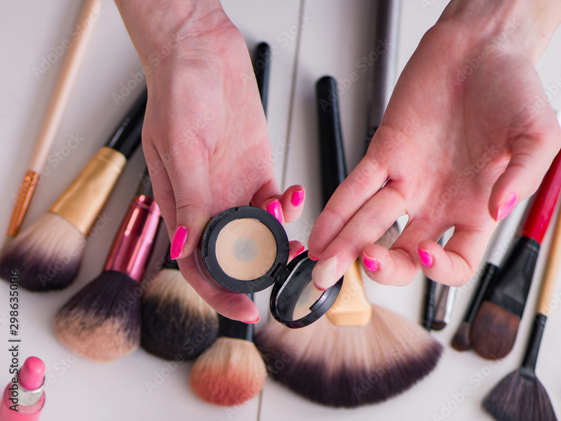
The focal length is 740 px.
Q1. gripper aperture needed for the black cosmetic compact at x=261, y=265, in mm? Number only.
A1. 35

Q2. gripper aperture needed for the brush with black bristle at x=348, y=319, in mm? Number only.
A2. 91

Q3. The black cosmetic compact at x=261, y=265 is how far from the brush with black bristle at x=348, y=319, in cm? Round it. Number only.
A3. 8

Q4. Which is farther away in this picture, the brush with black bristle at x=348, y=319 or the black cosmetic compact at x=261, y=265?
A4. brush with black bristle

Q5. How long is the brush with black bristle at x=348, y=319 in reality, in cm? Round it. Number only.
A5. 18

